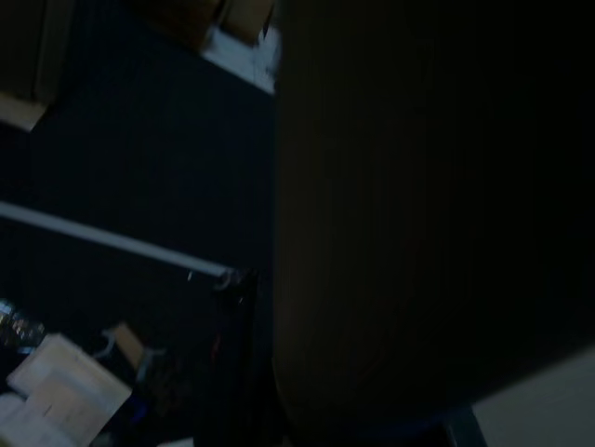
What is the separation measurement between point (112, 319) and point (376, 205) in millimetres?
907

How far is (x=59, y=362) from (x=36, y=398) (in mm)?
62

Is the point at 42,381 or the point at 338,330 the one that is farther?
the point at 42,381

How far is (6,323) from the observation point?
2.242 ft

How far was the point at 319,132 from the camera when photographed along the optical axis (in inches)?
2.05

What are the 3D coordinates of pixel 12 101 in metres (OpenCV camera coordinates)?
(-0.769, -0.326, 0.996)

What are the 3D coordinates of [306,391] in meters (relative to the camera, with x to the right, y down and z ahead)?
(0.001, 0.028, 0.062)

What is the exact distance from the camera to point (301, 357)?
0.202 ft

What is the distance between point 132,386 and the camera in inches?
29.93

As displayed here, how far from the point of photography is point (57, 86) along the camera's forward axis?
100.2 centimetres

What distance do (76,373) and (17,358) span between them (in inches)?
4.11

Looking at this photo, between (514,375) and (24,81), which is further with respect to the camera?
(24,81)

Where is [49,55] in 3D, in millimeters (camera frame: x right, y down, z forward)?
(-635, -427, 943)

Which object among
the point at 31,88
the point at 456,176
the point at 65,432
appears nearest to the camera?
the point at 456,176

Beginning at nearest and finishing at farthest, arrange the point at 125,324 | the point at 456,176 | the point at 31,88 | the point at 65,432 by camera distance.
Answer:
the point at 456,176 < the point at 65,432 < the point at 125,324 < the point at 31,88

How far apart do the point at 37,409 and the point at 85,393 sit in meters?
0.073

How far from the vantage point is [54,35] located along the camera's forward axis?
91.4 centimetres

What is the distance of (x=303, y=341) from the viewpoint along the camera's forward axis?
60 millimetres

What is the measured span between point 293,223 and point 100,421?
80.2 centimetres

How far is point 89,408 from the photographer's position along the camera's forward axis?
0.677 metres

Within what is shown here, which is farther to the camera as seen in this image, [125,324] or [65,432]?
[125,324]

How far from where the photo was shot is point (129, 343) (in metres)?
0.812

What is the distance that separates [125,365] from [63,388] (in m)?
0.127
